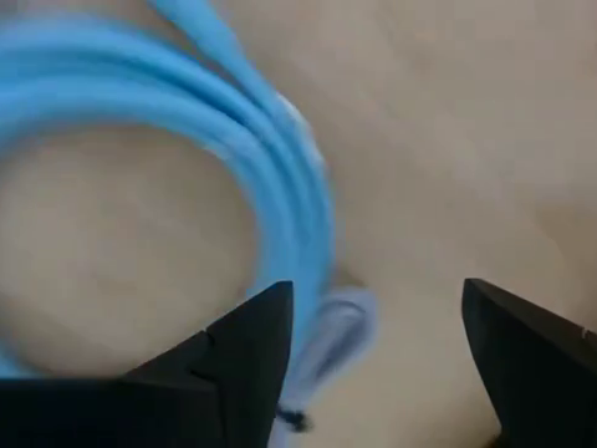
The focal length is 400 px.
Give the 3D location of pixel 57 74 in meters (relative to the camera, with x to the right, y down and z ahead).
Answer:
(-0.065, -0.041, 0.115)

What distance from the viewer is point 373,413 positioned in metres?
0.184

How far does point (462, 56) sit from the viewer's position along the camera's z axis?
138 mm

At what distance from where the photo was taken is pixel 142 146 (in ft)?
0.434

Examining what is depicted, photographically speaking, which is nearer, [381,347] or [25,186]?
[25,186]

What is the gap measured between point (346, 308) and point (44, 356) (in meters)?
0.110

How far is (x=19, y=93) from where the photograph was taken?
0.115 meters

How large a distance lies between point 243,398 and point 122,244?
90 mm

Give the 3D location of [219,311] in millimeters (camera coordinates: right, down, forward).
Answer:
(-29, 33, 156)

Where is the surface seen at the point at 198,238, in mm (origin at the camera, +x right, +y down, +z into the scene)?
(-34, 5, 145)

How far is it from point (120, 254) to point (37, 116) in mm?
48

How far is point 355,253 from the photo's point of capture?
0.513 feet

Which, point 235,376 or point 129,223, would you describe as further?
point 129,223

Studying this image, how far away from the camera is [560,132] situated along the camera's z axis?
0.153 metres

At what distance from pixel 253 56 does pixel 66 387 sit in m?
0.114

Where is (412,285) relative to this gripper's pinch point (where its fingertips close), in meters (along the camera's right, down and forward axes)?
(0.027, 0.006, 0.058)

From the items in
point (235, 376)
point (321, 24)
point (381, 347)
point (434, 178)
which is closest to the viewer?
point (235, 376)

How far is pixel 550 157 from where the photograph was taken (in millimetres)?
156

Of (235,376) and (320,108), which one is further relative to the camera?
(320,108)

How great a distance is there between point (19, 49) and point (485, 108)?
0.480ft

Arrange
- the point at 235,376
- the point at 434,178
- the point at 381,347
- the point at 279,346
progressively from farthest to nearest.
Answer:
1. the point at 381,347
2. the point at 434,178
3. the point at 279,346
4. the point at 235,376

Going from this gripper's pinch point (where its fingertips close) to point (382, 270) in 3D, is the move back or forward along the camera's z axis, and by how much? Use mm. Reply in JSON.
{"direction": "forward", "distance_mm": 53}

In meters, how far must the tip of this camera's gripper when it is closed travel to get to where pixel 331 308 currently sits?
0.054

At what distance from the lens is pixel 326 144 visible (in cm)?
14.1

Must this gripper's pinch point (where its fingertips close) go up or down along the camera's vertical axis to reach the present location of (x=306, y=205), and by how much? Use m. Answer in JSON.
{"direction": "up", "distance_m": 0.025}

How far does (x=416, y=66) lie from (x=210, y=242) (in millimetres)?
94

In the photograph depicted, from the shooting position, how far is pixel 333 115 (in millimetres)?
138
